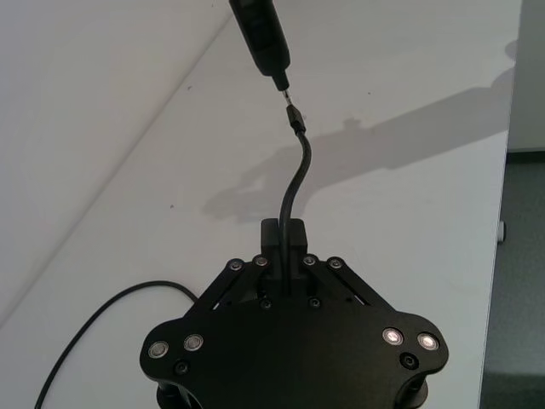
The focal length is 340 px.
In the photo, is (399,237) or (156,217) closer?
(399,237)

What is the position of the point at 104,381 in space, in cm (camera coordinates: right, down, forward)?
(-14.7, 15.4, 29.2)

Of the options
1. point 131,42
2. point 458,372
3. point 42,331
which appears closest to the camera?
point 458,372

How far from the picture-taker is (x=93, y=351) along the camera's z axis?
1.031 feet

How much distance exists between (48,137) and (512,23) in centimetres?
57.7

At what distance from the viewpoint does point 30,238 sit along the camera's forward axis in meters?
0.392

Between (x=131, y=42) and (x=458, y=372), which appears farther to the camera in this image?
(x=131, y=42)

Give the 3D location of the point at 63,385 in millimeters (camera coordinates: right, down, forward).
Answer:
(-191, 165, 304)

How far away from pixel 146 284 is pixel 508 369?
81.7cm

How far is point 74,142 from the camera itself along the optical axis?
426 mm

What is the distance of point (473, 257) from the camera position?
0.251m

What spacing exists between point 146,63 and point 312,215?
1.277 feet

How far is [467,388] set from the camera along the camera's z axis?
20.6cm

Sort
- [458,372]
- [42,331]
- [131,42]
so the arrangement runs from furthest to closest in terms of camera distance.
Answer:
[131,42]
[42,331]
[458,372]

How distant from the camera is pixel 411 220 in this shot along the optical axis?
0.930 ft

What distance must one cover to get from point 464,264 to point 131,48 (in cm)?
50.9

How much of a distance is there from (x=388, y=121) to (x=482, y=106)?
3.59 inches

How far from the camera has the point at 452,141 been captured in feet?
1.057

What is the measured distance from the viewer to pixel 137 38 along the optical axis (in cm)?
49.6

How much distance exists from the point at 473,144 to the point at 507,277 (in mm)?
732

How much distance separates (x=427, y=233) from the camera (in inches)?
10.73

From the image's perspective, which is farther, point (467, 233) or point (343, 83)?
point (343, 83)

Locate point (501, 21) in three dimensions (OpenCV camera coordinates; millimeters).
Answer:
(287, -229, 413)
